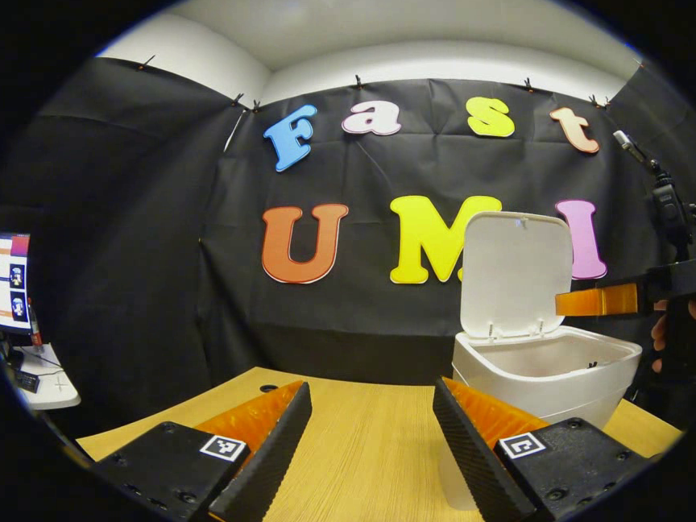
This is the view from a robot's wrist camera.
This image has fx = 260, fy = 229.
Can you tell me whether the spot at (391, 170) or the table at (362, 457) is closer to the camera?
table at (362, 457)

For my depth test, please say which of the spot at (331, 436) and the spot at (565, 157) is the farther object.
spot at (565, 157)

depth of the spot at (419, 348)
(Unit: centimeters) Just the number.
63.3

